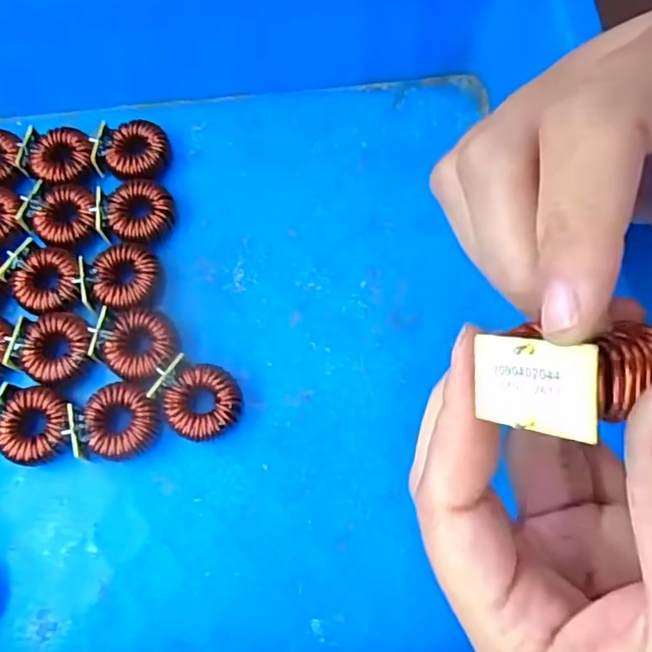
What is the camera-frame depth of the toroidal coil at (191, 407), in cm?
26.4
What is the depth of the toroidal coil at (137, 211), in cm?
30.0
